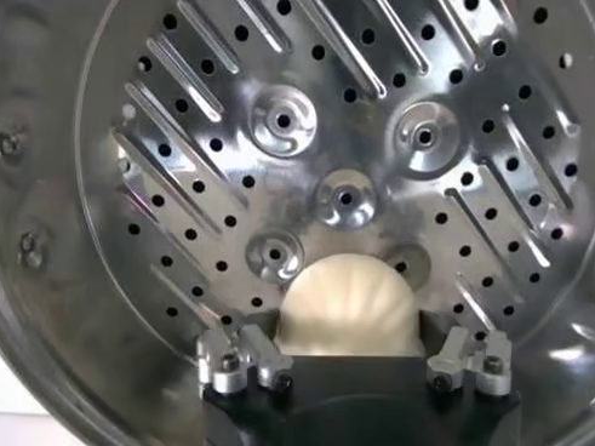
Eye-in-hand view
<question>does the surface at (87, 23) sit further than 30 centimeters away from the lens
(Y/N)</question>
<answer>N</answer>
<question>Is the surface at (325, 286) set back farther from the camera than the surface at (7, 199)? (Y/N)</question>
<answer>Y</answer>
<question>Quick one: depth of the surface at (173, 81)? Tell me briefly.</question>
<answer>About 20.0 centimeters from the camera.</answer>
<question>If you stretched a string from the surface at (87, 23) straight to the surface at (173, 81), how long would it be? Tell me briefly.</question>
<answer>It comes to 4.1 centimeters.</answer>
